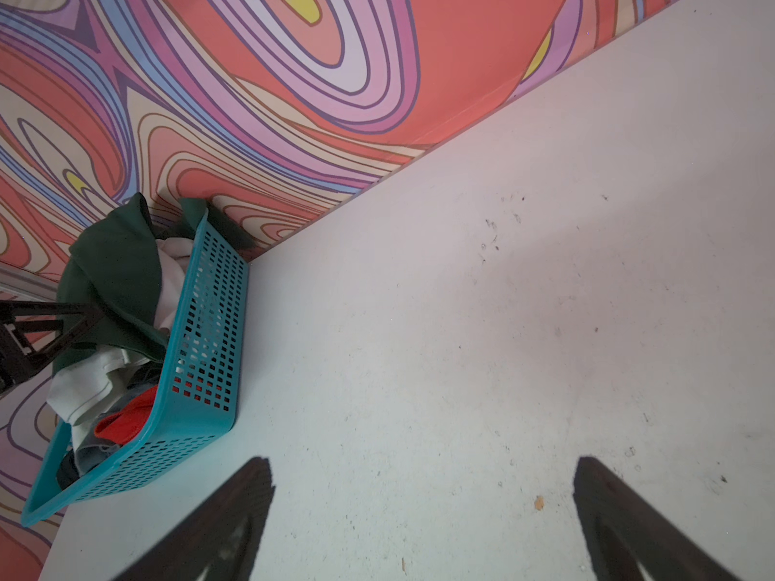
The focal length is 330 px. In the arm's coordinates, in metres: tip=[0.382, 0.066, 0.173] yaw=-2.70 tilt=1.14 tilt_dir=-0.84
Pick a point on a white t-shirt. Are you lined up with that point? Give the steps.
White t-shirt: pixel (82, 387)
Spot straight below the gripper: (546, 499)
Offset right in the picture ≈ -0.432 m
Offset up in the picture ≈ 0.106 m
Picture right, in the arm's axes = (cos(yaw), sin(yaw)) = (cos(-2.70), sin(-2.70)) = (-0.904, -0.427)
Picture up, in the arm's axes = (-sin(yaw), cos(yaw)) = (0.427, -0.904)
Move = offset right · picture right + offset up · picture up = -0.432 · (-0.904, -0.427) + 0.106 · (0.427, -0.904) = (0.436, 0.089) m
Goal = tip + move = (0.382, 0.066) + (0.436, 0.089) = (0.818, 0.155) m
Distance to move = √(0.436² + 0.089²) = 0.445 m
Lined up (within 0.02 m)? 0.445 ≥ 0.02, so no
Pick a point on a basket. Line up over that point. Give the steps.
Basket: pixel (193, 403)
Spot straight below the gripper: (546, 499)
Offset right in the picture ≈ -0.342 m
Offset up in the picture ≈ 0.094 m
Picture right, in the arm's axes = (cos(yaw), sin(yaw)) = (cos(-2.70), sin(-2.70)) = (-0.904, -0.427)
Picture up, in the arm's axes = (-sin(yaw), cos(yaw)) = (0.427, -0.904)
Move = offset right · picture right + offset up · picture up = -0.342 · (-0.904, -0.427) + 0.094 · (0.427, -0.904) = (0.349, 0.061) m
Goal = tip + move = (0.382, 0.066) + (0.349, 0.061) = (0.731, 0.127) m
Distance to move = √(0.349² + 0.061²) = 0.354 m
Already lined up (within 0.02 m)? 0.354 ≥ 0.02, so no
